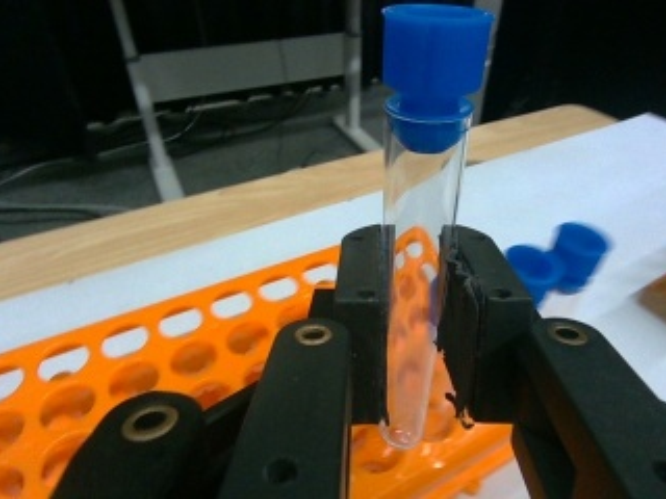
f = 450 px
Prompt: Camera distance of the blue cap at (436, 57) (m)? Answer in JSON.
Response: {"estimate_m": 0.056}

Prompt: Distance from the orange rack at (138, 364) to the blue cap at (436, 57) (m)? Answer in JSON.
Response: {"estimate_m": 0.171}

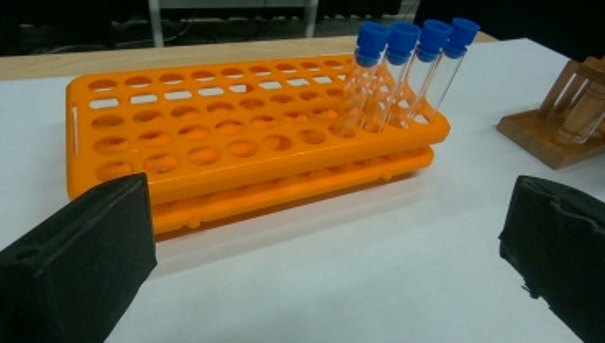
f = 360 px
Prompt: Camera distance of the wooden rack at (577, 107) (m)? Answer in JSON.
Response: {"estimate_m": 0.306}

Prompt: Distance from the wooden rack at (577, 107) to the orange tube rack at (233, 133) (m)? Answer in JSON.
Response: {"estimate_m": 0.292}

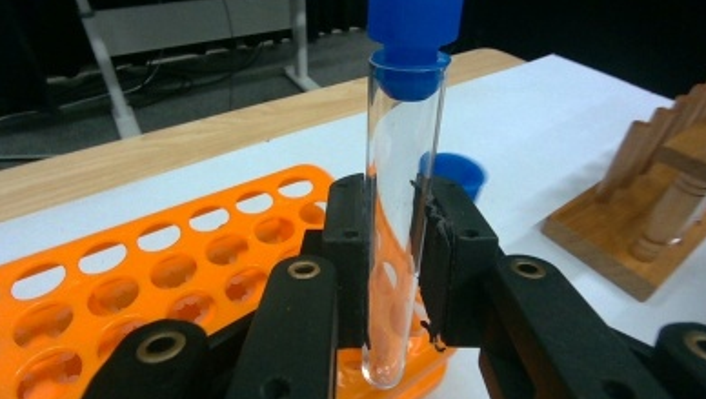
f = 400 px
Prompt: Camera distance of the spot at pixel (590, 110) (m)? Answer in JSON.
Response: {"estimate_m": 0.391}

Prompt: Distance from the spot at pixel (226, 310) to the spot at pixel (481, 332) (m)? Answer in JSON.
Response: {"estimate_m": 0.101}

